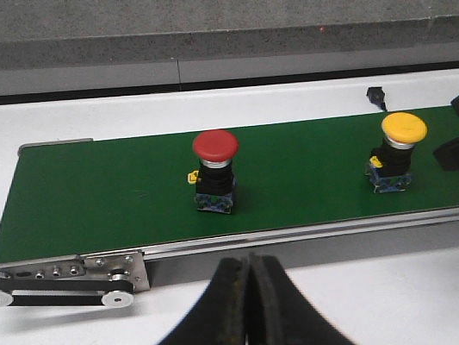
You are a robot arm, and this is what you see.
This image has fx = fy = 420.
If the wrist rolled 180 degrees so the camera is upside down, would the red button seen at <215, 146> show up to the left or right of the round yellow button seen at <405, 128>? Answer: right
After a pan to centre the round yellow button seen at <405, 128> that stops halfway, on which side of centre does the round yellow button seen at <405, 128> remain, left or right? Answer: right
